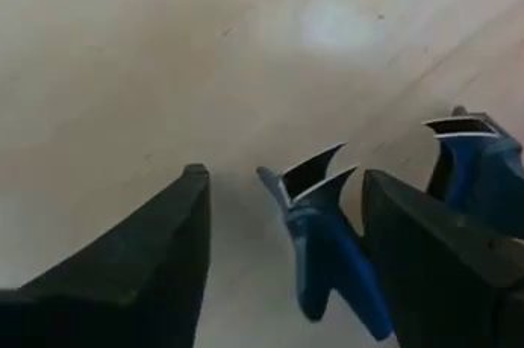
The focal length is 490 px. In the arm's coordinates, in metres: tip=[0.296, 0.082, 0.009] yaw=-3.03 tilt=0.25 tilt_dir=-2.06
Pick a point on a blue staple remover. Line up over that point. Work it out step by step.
Blue staple remover: at (330, 244)
Going straight down, the gripper lands at: (270, 166)
Error right in the picture: about 0.009 m
Error up in the picture: about -0.011 m
Picture right, in the arm's axes = (cos(yaw), sin(yaw)) = (cos(-3.03), sin(-3.03)) = (-0.994, -0.111)
Picture up, in the arm's axes = (-sin(yaw), cos(yaw)) = (0.111, -0.994)
Move = error right * picture right + error up * picture up = 0.009 * (-0.994, -0.111) + (-0.011) * (0.111, -0.994) = (-0.010, 0.010) m
Target = tip + move = (0.296, 0.082) + (-0.010, 0.010) = (0.286, 0.092) m
Distance to move = sqrt((-0.010)^2 + 0.010^2) = 0.014 m
Lined up before moving (within 0.02 m)? 0.014 < 0.02, so yes
